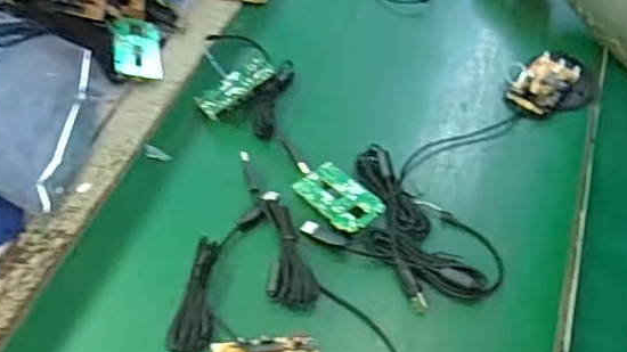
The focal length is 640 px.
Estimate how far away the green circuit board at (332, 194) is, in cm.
55.4
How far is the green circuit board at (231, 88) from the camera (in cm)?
62.4
